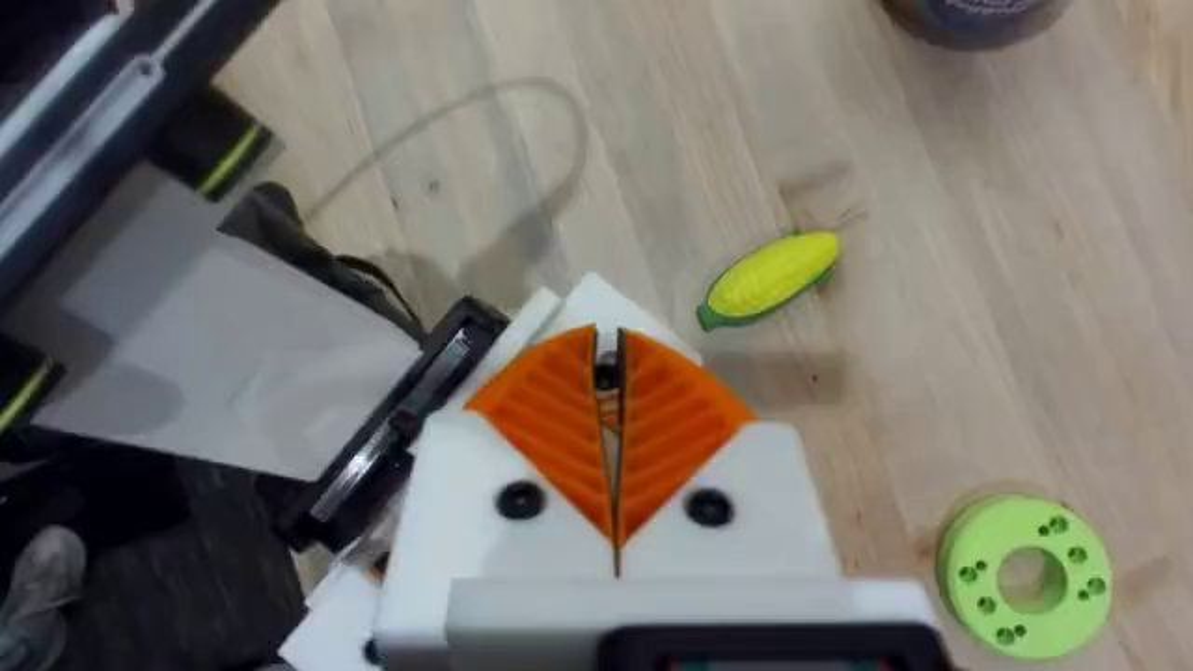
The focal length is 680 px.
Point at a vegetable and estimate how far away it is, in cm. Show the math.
Location: (768, 280)
Edges: (697, 321), (837, 235)
Size in pixels = √((837 - 697)² + (321 - 235)²) = 164 px
True size ≈ 9.5 cm
Depth = focal length × true size / size in pixels = 680 × 9.5 / 164 = 39.4 cm
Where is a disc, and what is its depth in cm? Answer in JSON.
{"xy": [1024, 558], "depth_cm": 39.8}
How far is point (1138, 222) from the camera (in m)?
0.41
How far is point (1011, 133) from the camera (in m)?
0.41
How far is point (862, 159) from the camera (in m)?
0.42
